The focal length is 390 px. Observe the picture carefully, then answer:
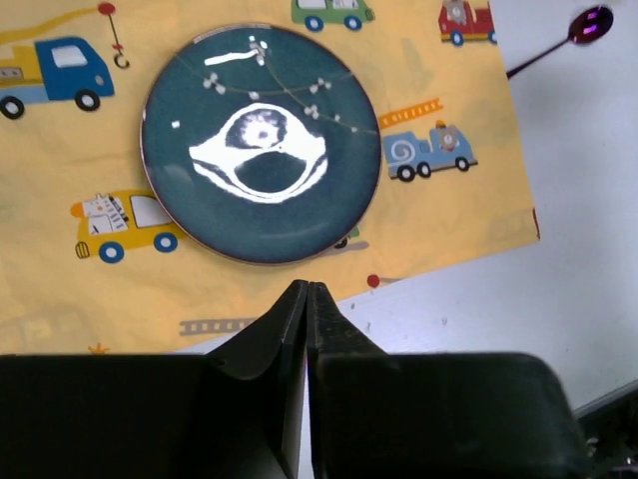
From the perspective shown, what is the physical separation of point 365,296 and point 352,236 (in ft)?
0.20

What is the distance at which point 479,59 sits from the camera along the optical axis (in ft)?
1.46

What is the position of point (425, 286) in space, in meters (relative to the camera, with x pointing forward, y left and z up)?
(0.415, -0.114, -0.050)

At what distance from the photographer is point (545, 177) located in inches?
18.41

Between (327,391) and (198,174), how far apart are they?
328 millimetres

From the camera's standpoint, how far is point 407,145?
1.345ft

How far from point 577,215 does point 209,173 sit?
441 mm

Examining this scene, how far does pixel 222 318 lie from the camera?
352 millimetres

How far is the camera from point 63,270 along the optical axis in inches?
12.45

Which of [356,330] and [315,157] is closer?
[356,330]

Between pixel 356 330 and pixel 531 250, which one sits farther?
pixel 531 250

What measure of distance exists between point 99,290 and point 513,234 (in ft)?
1.41

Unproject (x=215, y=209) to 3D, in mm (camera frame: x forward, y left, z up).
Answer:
(341, 90, 26)

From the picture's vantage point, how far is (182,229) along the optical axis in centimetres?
32.1

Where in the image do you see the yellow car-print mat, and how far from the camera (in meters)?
[449, 214], 0.425 meters

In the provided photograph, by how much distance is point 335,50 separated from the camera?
39.4cm

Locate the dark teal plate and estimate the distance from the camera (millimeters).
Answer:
(262, 145), 363 millimeters

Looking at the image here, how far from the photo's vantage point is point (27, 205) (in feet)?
1.02

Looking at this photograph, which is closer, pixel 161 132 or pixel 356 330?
pixel 356 330
